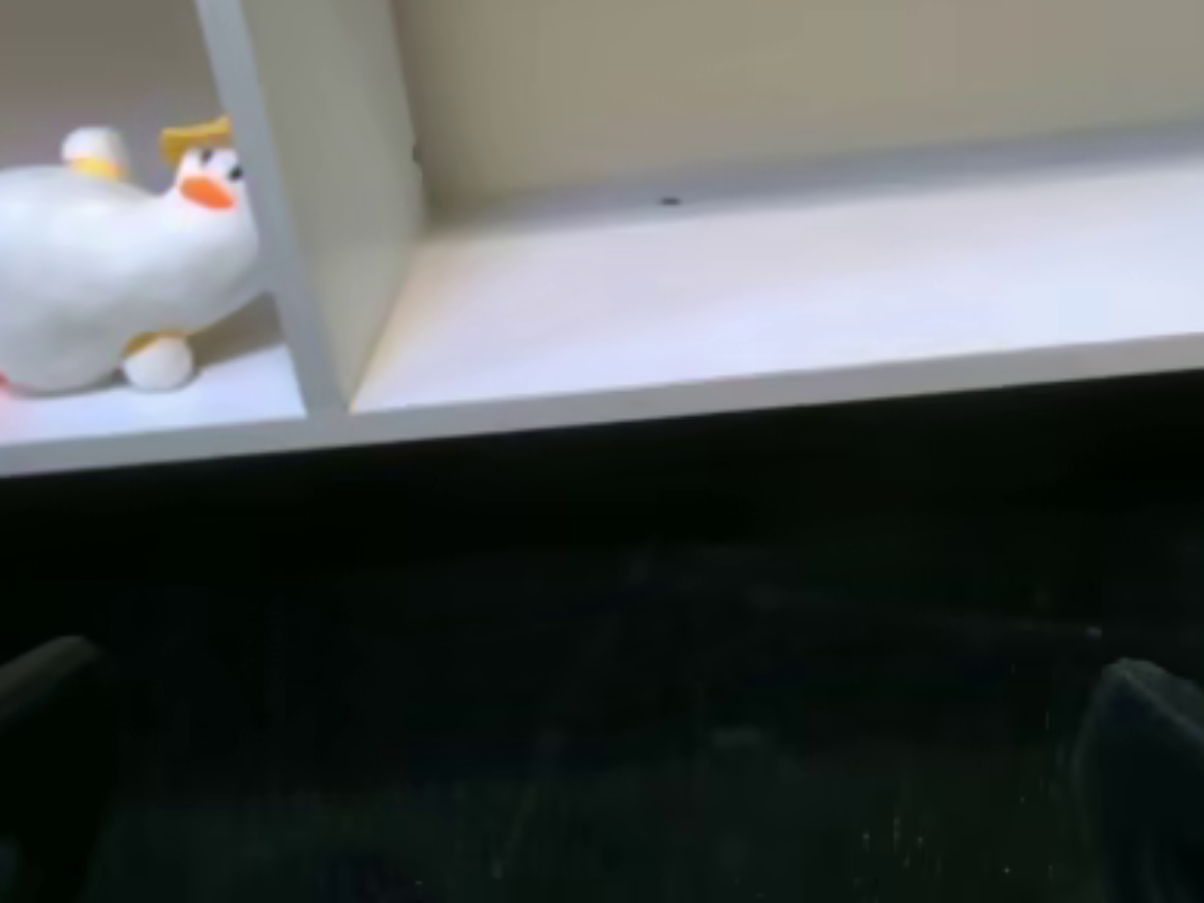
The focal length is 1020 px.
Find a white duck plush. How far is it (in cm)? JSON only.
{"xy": [97, 268], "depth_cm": 32.5}
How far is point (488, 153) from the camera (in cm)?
47.4
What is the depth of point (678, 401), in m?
0.313
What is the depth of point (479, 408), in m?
0.315
